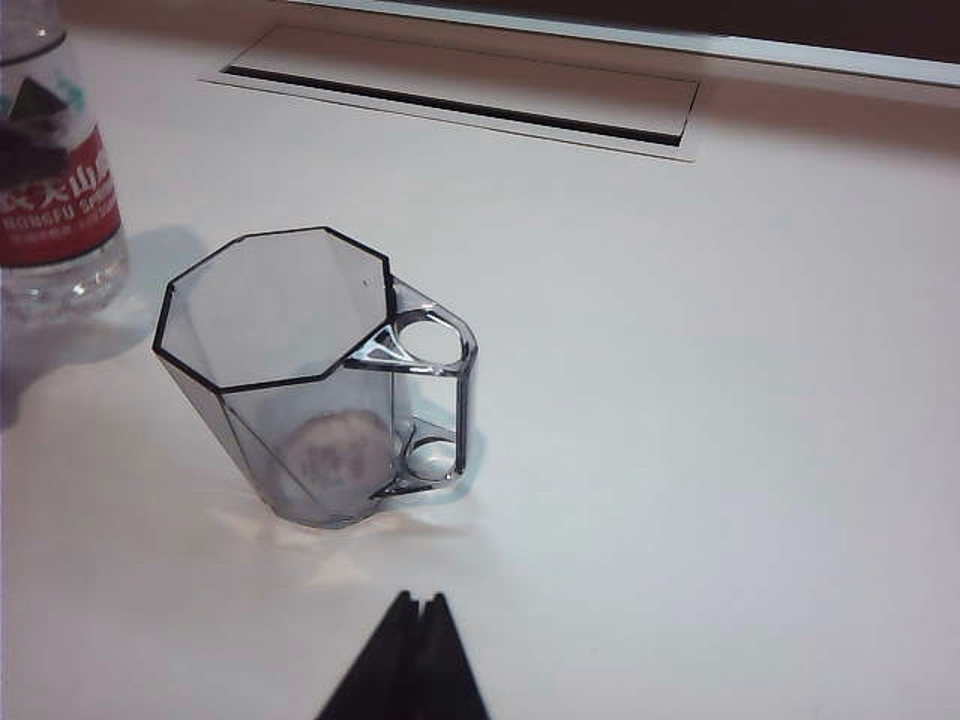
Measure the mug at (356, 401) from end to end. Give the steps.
Real size ≈ 12.1 cm
Endpoints: (236, 238), (421, 489)
Size in the image = √((421 - 236)² + (489 - 238)²) = 312 px
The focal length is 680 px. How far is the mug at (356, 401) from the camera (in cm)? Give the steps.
Distance = focal length × real size / size in the image = 680 × 12.1 / 312 = 26.4 cm
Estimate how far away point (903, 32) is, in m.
0.48
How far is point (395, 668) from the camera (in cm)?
8.2
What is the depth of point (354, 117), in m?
0.51
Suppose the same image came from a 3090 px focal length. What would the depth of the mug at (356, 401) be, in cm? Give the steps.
Distance = focal length × real size / size in the image = 3090 × 12.1 / 312 = 119.8 cm
